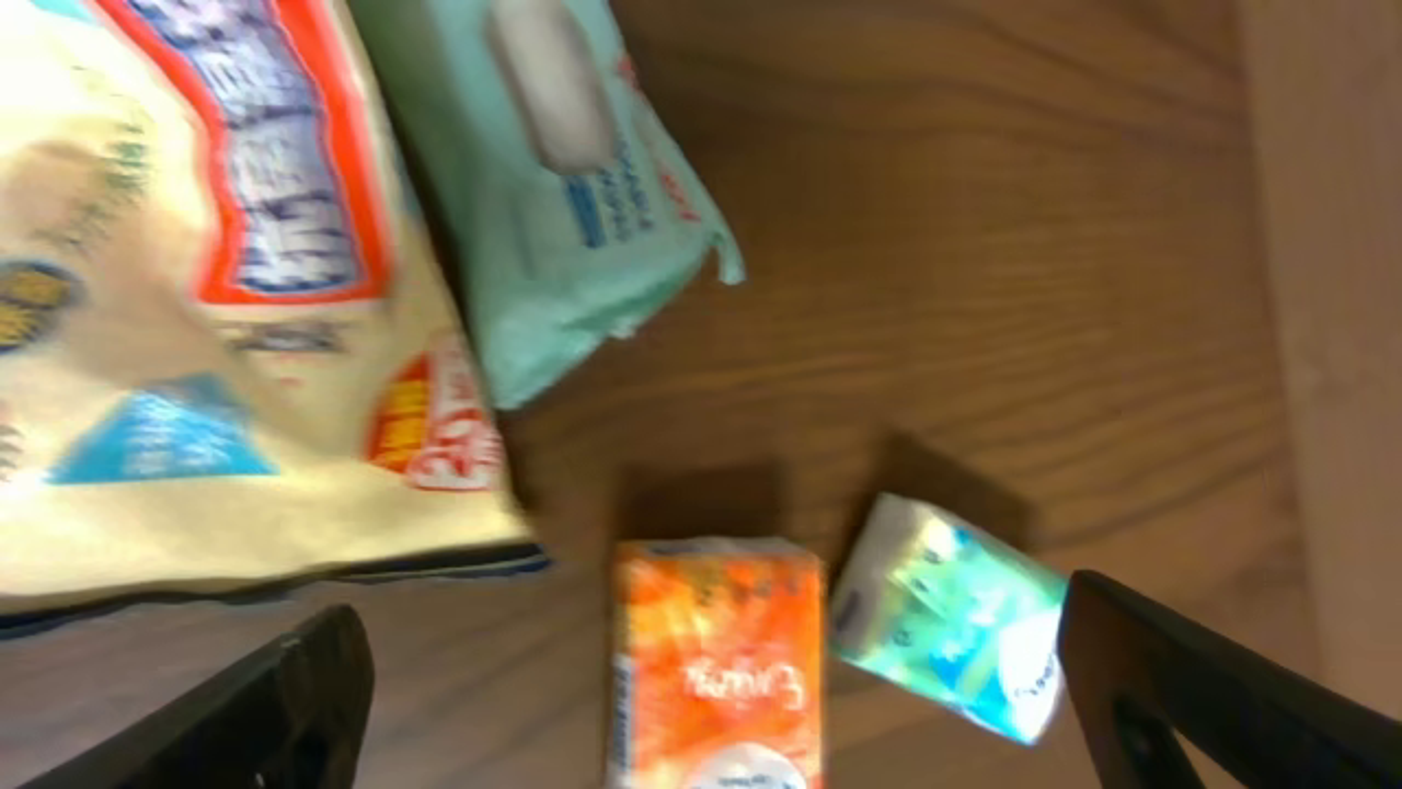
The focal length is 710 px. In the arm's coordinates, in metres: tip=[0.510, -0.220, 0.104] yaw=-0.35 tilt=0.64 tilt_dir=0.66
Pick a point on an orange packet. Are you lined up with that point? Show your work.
Orange packet: pixel (717, 656)
Where the gripper would land, going straight down: (551, 554)
Error right in the picture: about 0.039 m
Error up in the picture: about -0.024 m
Picture right, in the arm's axes = (cos(yaw), sin(yaw)) = (cos(-0.35), sin(-0.35)) = (0.939, -0.343)
Picture up, in the arm's axes = (-sin(yaw), cos(yaw)) = (0.343, 0.939)
Move = error right * picture right + error up * picture up = 0.039 * (0.939, -0.343) + (-0.024) * (0.343, 0.939) = (0.028, -0.036) m
Target = tip + move = (0.510, -0.220) + (0.028, -0.036) = (0.538, -0.256) m
Length of the move = sqrt(0.028^2 + (-0.036)^2) = 0.046 m
Lined up (within 0.02 m)? 0.046 >= 0.02, so no
